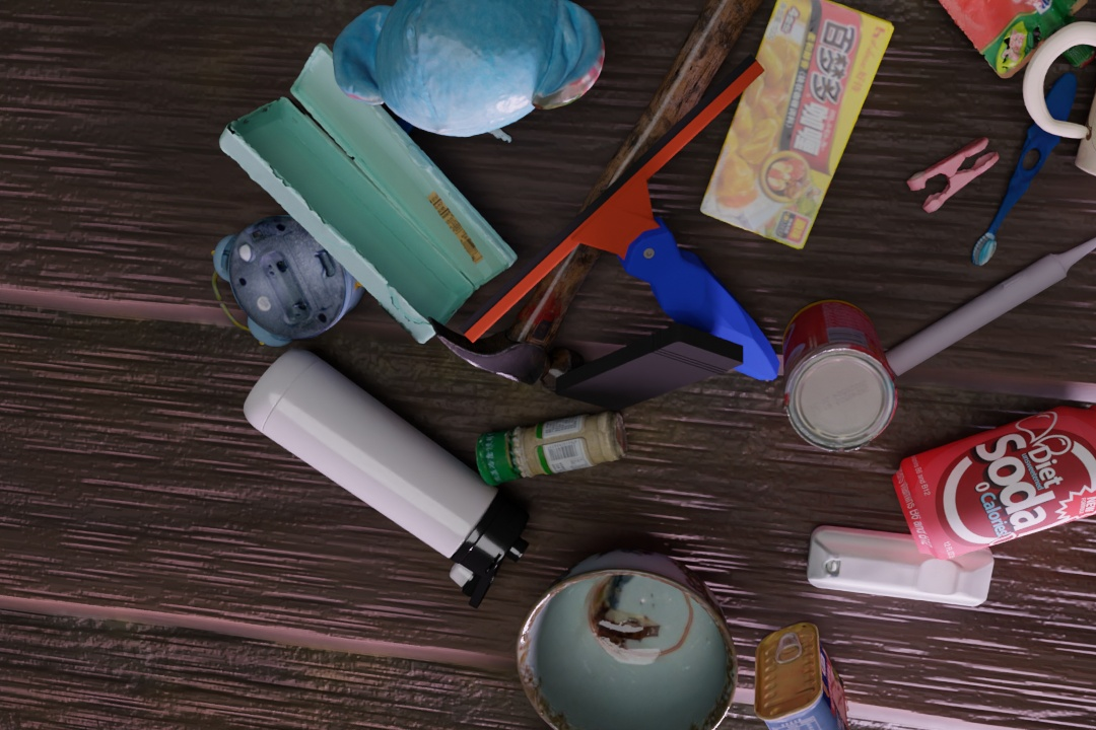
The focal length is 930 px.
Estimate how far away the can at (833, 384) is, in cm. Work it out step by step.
Edges: (839, 300), (839, 451)
Actual size parallel to the image plane ~ 9.8 cm
Apparent size = 451 - 300 = 151 px
Distance from the camera = focal length * actual size / apparent size = 930 * 9.8 / 151 = 60.4 cm
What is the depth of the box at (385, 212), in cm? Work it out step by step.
Edges: (262, 106), (456, 312)
Actual size parallel to the image plane ~ 18.9 cm
Apparent size = sqrt((456 - 262)**2 + (312 - 106)**2) = 283 px
Distance from the camera = focal length * actual size / apparent size = 930 * 18.9 / 283 = 62.1 cm
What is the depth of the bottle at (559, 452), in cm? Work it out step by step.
Edges: (475, 462), (626, 434)
Actual size parallel to the image plane ~ 11.4 cm
Apparent size = sqrt((626 - 475)**2 + (462 - 434)**2) = 154 px
Distance from the camera = focal length * actual size / apparent size = 930 * 11.4 / 154 = 68.8 cm
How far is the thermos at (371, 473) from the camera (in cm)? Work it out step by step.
Edges: (274, 362), (515, 559)
Actual size parallel to the image plane ~ 23.9 cm
Apparent size = sqrt((515 - 274)**2 + (559 - 362)**2) = 311 px
Distance from the camera = focal length * actual size / apparent size = 930 * 23.9 / 311 = 71.5 cm
